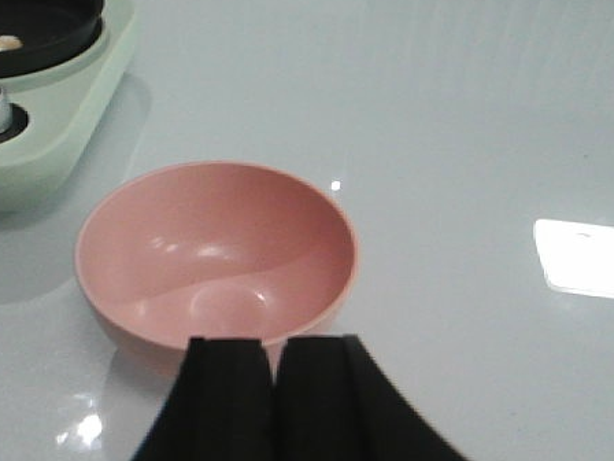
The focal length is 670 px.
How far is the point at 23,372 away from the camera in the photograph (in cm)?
32.8

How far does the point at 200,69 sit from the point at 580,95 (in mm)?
330

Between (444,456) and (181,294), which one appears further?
(181,294)

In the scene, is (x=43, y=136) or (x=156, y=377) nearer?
(x=156, y=377)

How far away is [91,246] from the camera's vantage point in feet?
1.11

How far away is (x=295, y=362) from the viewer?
0.346 ft

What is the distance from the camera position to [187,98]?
1.785 ft

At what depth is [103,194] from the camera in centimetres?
43.8

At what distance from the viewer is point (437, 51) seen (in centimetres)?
64.7

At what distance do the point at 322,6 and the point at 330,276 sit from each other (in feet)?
1.49

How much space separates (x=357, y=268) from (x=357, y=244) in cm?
1.5

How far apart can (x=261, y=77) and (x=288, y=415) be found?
0.51m

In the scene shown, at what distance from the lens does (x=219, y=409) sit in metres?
0.09

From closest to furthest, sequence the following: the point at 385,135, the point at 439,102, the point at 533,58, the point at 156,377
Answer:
the point at 156,377 < the point at 385,135 < the point at 439,102 < the point at 533,58

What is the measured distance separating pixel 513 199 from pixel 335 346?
1.283 feet

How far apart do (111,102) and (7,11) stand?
0.10m

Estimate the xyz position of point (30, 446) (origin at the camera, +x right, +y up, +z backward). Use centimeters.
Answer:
(-12.3, -9.6, -29.9)

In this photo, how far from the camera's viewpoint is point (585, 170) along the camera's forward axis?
1.670ft

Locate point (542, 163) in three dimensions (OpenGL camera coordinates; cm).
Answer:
(17.2, 4.9, -51.1)

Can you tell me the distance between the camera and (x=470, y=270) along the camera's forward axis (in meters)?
0.41

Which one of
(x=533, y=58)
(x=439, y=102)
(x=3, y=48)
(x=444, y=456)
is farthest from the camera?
(x=533, y=58)

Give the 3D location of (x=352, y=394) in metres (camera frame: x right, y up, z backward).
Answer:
(0.006, -0.023, -0.097)

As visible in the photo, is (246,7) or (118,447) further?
(246,7)
